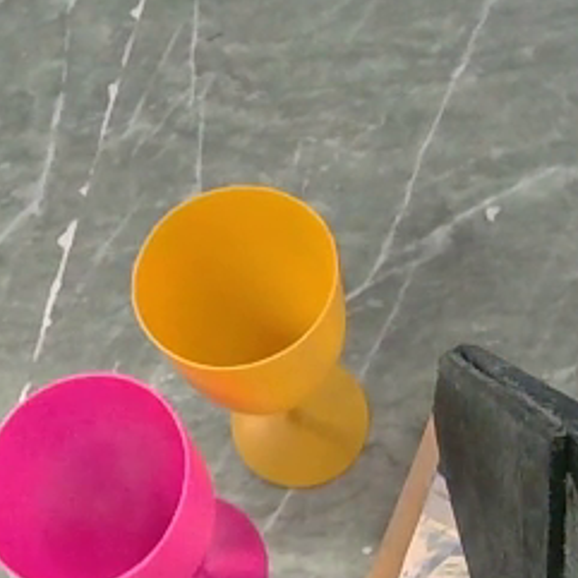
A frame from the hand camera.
| object width the orange goblet | 7.7 cm |
| est. distance the orange goblet at pixel 238,277 to the pink cup at pixel 106,516 | 12.2 cm |
